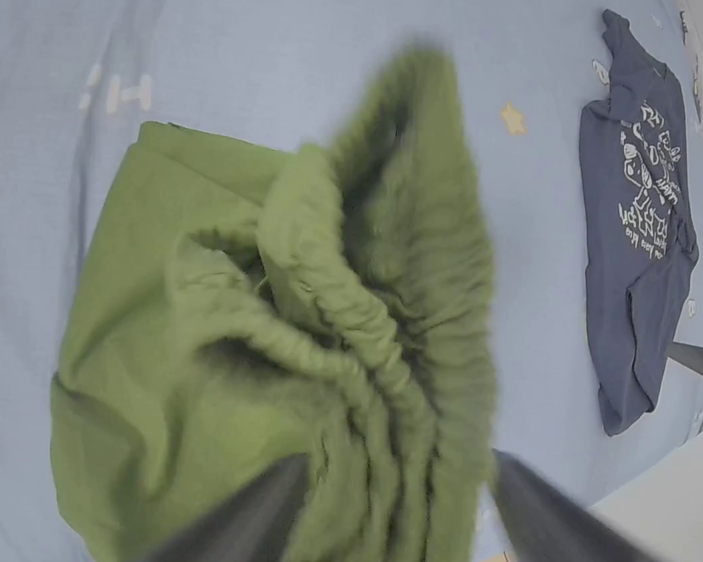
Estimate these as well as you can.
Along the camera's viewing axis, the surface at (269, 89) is 8.9 in out.
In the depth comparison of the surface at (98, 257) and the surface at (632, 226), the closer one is the surface at (98, 257).
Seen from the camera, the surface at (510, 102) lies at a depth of 11.8 in.
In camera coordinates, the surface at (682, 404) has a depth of 17.4 in.
